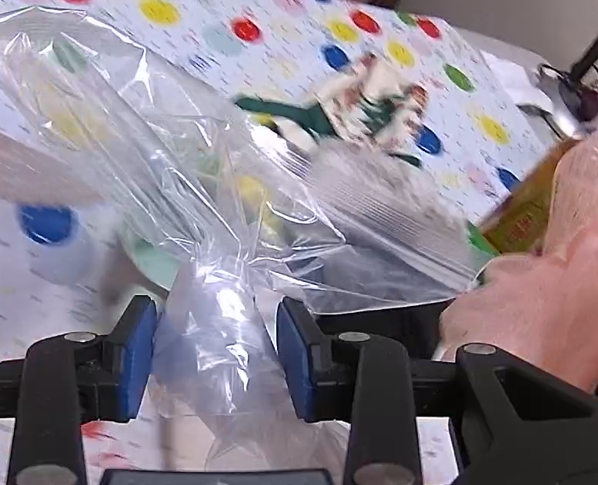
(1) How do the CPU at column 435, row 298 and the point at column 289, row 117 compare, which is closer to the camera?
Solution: I don't see the CPU anywhere in the frame.
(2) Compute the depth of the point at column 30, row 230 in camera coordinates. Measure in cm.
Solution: In camera coordinates, the point at column 30, row 230 has a depth of 34.5 cm.
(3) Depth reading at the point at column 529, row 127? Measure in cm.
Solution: As far as I can tell, the point at column 529, row 127 is 71.8 cm from the camera.
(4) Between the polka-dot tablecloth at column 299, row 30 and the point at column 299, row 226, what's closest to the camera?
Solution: In this photo, of the polka-dot tablecloth at column 299, row 30 and the point at column 299, row 226, the one closer to the camera is the point at column 299, row 226.
